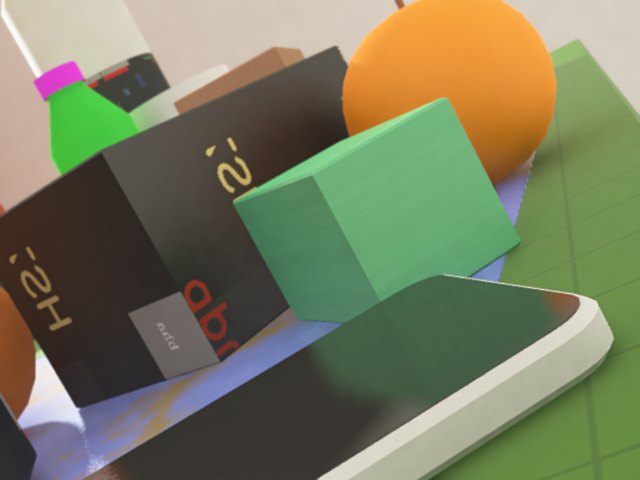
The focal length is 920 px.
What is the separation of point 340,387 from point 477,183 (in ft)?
0.26

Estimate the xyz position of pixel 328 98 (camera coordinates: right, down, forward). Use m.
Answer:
(0.003, -0.052, 0.337)

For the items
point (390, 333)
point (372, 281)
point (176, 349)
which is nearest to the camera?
point (390, 333)

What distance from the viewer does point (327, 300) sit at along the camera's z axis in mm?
232

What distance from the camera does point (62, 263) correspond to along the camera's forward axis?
0.934 ft

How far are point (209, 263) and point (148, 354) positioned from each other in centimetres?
3.5

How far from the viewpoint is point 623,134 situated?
0.28m

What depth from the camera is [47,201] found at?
27.6cm

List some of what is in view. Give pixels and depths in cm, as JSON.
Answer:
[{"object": "box", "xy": [165, 236], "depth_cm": 26.2}]

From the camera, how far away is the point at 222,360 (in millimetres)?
264

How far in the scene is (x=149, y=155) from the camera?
0.876ft

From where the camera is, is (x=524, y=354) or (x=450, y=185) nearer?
(x=524, y=354)

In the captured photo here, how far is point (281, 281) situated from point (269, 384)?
8.2 cm

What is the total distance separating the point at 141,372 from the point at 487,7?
0.16m

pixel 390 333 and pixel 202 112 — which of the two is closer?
pixel 390 333

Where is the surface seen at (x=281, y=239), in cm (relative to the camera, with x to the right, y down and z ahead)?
(-1.0, 0.0, 23.8)

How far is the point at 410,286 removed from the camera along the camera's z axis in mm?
194

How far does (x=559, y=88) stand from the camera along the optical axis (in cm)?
49.8
